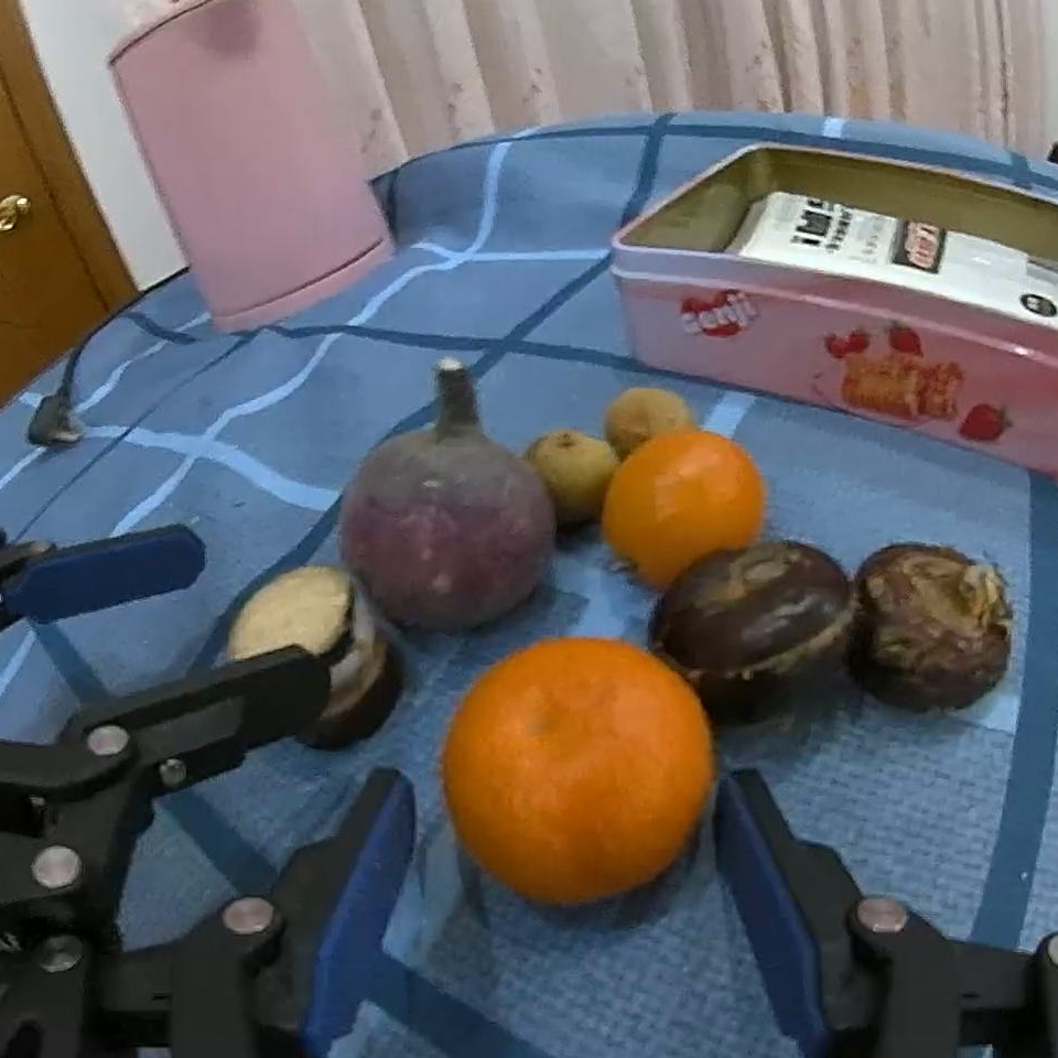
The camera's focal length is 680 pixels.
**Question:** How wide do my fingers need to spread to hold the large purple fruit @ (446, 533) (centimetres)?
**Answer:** 4.6 cm

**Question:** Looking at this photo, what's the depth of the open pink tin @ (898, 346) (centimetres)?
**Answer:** 17.1 cm

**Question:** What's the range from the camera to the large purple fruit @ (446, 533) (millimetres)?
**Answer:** 139 mm

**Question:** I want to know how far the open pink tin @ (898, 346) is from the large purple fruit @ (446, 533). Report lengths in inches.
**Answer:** 5.6 in

